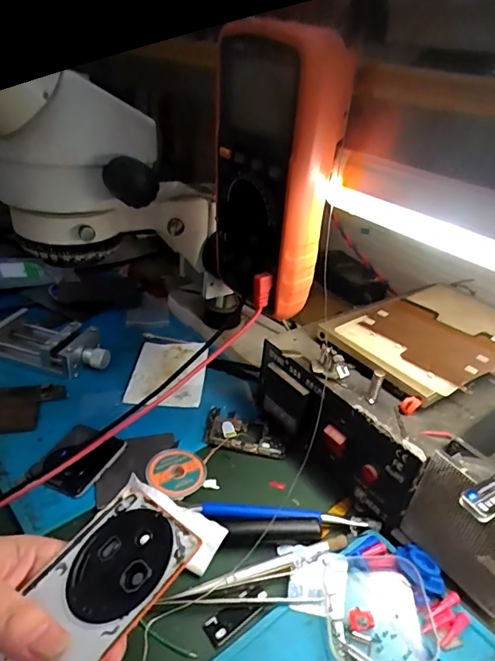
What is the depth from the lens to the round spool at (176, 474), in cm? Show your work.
Edges: (145, 473), (206, 473)
Physical size parallel to the image plane ≈ 4.8 cm
Size in the image = 206 - 145 = 61 px
Focal length ≈ 470 px
Depth = focal length · physical size / size in the image = 470 · 4.8 / 61 = 37.0 cm
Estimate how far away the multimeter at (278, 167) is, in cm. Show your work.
Edges: (295, 22), (276, 318)
Physical size parallel to the image plane ≈ 19.8 cm
Size in the image = √((295 - 276)² + (318 - 22)²) = 297 px
Depth = focal length · physical size / size in the image = 470 · 19.8 / 297 = 31.3 cm
